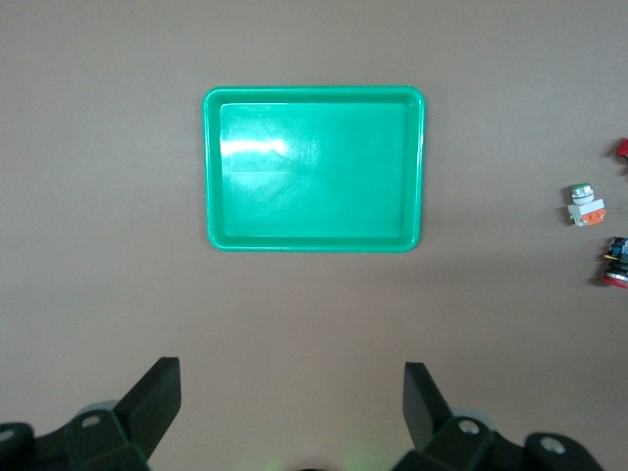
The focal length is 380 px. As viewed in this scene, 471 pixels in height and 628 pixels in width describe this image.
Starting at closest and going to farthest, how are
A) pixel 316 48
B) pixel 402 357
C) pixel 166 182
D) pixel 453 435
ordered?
1. pixel 453 435
2. pixel 316 48
3. pixel 166 182
4. pixel 402 357

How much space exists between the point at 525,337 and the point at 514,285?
0.10 meters

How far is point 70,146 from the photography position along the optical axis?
2.006 feet

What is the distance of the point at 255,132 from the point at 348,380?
0.45 metres

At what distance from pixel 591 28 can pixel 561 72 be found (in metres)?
0.07

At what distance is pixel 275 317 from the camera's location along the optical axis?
2.145 ft

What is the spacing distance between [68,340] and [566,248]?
0.87m

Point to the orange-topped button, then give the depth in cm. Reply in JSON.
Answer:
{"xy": [587, 207], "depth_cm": 58.5}

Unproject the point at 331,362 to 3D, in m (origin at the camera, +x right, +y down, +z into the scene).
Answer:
(0.025, 0.215, 0.666)

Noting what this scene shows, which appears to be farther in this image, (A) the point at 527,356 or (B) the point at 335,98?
(A) the point at 527,356

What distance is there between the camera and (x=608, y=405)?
67.0 centimetres

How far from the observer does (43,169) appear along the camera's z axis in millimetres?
618

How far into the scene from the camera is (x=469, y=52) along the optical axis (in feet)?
1.89

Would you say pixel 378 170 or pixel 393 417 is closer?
pixel 378 170

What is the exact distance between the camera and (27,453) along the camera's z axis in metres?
0.10

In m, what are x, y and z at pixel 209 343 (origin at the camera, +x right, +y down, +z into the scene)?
(-0.188, 0.183, 0.665)

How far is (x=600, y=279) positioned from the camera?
63.3cm

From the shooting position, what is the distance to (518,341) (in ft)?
2.14

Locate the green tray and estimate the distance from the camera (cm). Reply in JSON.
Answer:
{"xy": [314, 167], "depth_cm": 60.9}
